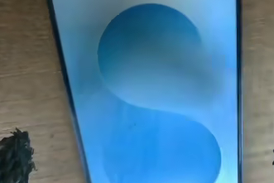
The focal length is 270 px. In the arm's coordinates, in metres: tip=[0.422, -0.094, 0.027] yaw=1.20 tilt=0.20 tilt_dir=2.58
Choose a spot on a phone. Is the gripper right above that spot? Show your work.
Phone: at (146, 58)
Spot straight below the gripper: (154, 114)
Error right in the image ≈ -0.003 m
Error up in the image ≈ 0.027 m
Image right, in the arm's axes = (cos(yaw), sin(yaw)) = (cos(1.20), sin(1.20)) = (0.362, 0.932)
Image up, in the arm's axes = (-sin(yaw), cos(yaw)) = (-0.932, 0.362)
Move = error right × image right + error up × image up = -0.003 × (0.362, 0.932) + 0.027 × (-0.932, 0.362) = (-0.026, 0.007) m
New position = tip + move = (0.422, -0.094) + (-0.026, 0.007) = (0.396, -0.087) m
Distance to move = √((-0.026)² + 0.007²) = 0.027 m
Lined up (within 0.02 m)? 0.027 ≥ 0.02, so no
